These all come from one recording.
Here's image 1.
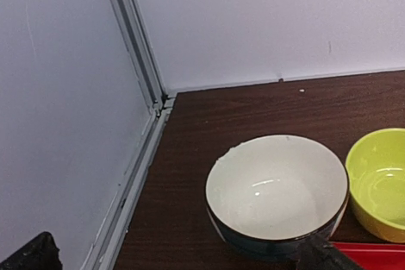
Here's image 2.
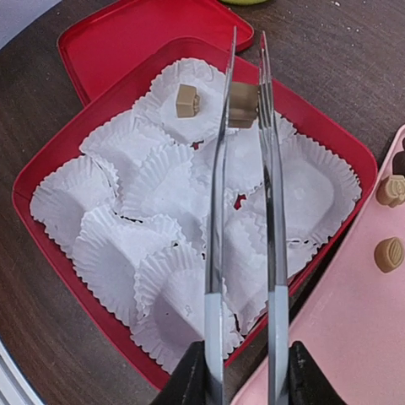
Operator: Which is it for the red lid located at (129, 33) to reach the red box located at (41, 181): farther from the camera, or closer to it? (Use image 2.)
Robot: Closer
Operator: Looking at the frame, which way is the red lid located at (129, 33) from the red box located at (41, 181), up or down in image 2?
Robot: Up
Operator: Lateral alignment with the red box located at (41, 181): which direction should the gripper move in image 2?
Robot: Left
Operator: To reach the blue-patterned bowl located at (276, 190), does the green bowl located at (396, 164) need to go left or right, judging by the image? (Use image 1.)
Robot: Left
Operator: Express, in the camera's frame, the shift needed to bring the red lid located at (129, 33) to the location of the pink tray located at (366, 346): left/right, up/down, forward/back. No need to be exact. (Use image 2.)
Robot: 0.22 metres to the right / 0.30 metres down / 0.10 metres back
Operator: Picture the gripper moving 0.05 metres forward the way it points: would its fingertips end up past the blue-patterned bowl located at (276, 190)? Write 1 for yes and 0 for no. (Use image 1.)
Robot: 0
